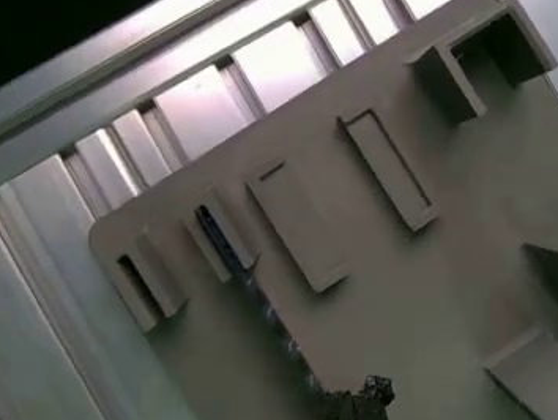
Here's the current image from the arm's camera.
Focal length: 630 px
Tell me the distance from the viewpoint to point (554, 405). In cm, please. Somewhere near 21.6 cm.
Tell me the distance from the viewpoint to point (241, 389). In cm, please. Somewhere near 27.8 cm.
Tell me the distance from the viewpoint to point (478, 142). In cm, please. Somewhere near 27.0 cm.
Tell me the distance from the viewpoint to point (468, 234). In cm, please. Somewhere near 27.2 cm.
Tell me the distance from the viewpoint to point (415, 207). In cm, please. Somewhere near 26.2 cm.
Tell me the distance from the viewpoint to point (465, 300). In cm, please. Somewhere near 27.4 cm.
